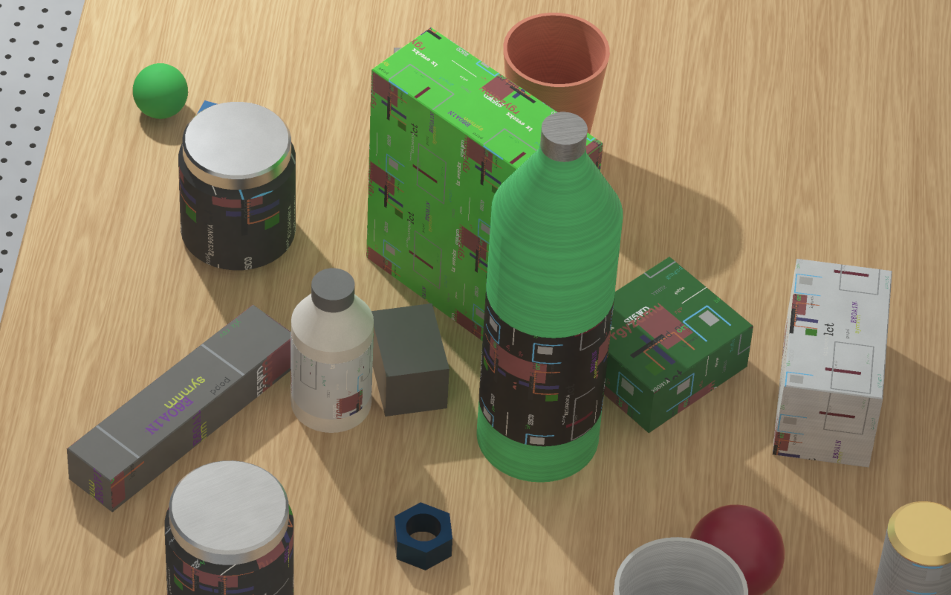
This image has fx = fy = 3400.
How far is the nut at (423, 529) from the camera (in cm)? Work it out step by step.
Real span ≈ 4.7 cm
Opposite edges: (423, 503), (423, 569)
Span in the image = 569 - 503 = 66 px
Depth = focal length × real span / span in the image = 3400 × 4.7 / 66 = 242.1 cm
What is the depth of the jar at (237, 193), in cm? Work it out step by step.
Real span ≈ 12.4 cm
Opposite edges: (237, 102), (237, 269)
Span in the image = 269 - 102 = 167 px
Depth = focal length × real span / span in the image = 3400 × 12.4 / 167 = 252.5 cm
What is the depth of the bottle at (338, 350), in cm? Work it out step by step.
Real span ≈ 5.7 cm
Opposite edges: (291, 350), (372, 350)
Span in the image = 372 - 291 = 81 px
Depth = focal length × real span / span in the image = 3400 × 5.7 / 81 = 239.3 cm
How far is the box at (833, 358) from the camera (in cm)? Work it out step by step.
Real span ≈ 14.3 cm
Opposite edges: (824, 461), (843, 265)
Span in the image = √((843 - 824)² + (461 - 265)²) = 197 px
Depth = focal length × real span / span in the image = 3400 × 14.3 / 197 = 246.8 cm
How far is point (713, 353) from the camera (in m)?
2.436
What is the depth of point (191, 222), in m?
2.506
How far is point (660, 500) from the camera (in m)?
2.401
